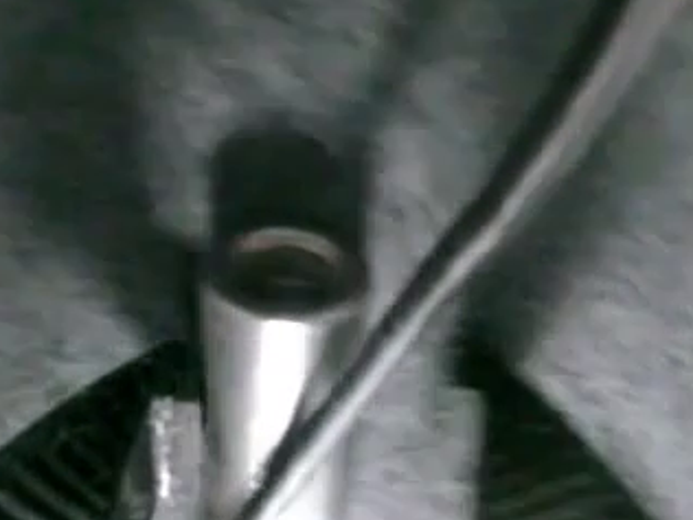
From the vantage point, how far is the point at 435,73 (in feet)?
0.322

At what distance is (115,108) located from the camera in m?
0.101

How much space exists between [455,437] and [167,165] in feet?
0.167

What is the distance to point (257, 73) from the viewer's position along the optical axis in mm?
99

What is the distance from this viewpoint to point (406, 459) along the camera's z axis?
12.8 centimetres

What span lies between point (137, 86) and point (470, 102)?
0.111 ft

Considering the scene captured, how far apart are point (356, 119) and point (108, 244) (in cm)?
3.2

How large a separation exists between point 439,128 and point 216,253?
28mm

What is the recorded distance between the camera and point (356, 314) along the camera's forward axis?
10.7cm

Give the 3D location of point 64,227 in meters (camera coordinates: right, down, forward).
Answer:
(-0.032, -0.004, 0.110)

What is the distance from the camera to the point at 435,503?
13.3 centimetres

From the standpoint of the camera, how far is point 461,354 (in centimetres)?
11.8

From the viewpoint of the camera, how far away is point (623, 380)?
0.393 feet

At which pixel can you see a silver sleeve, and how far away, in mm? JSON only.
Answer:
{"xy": [279, 369], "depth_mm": 107}

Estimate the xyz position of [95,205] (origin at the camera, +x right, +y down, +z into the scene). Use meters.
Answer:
(-0.028, -0.006, 0.108)

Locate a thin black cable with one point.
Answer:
(575, 126)
